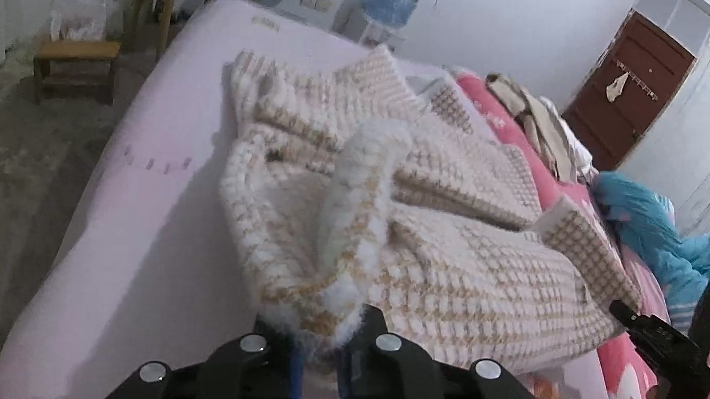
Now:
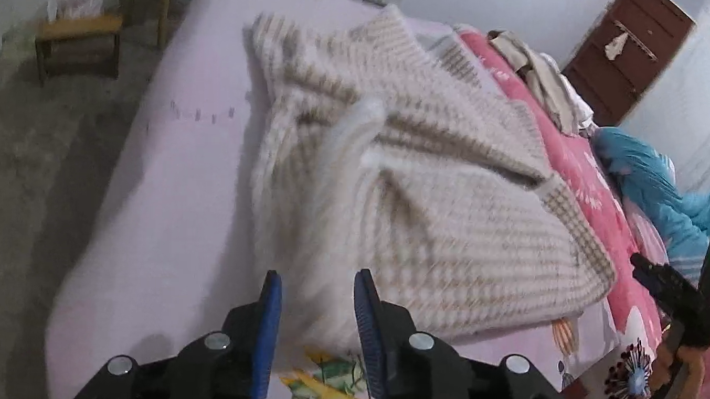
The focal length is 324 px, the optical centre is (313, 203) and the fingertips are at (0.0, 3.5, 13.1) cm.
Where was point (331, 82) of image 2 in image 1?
[303, 124]
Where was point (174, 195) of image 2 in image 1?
[117, 246]
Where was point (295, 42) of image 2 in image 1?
[272, 81]
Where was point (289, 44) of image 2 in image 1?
[266, 84]
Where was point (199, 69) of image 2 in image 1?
[168, 108]
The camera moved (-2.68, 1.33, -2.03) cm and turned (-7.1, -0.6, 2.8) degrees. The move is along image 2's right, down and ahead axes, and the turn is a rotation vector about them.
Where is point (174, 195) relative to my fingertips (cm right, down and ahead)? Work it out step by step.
Same point in image 1: (117, 246)
Lens distortion: too large to triangulate
Estimated depth ≈ 20.0 cm
Right of the camera ≈ -9.2 cm
Down from the camera ≈ -0.5 cm
From the fingertips = (right, down, depth) − fingertips = (-9.2, -0.5, 20.0) − (0.0, 3.5, 13.1) = (-9.2, -4.0, 6.9) cm
If I closed now, would that point be between the fingertips? no
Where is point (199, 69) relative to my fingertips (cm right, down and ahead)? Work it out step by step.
Same point in image 1: (168, 108)
Lens distortion: too large to triangulate
Estimated depth ≈ 27.8 cm
Right of the camera ≈ -10.9 cm
Down from the camera ≈ -12.8 cm
From the fingertips = (right, down, depth) − fingertips = (-10.9, -12.8, 27.8) − (0.0, 3.5, 13.1) = (-10.9, -16.3, 14.7) cm
If I closed now, would that point be between the fingertips? no
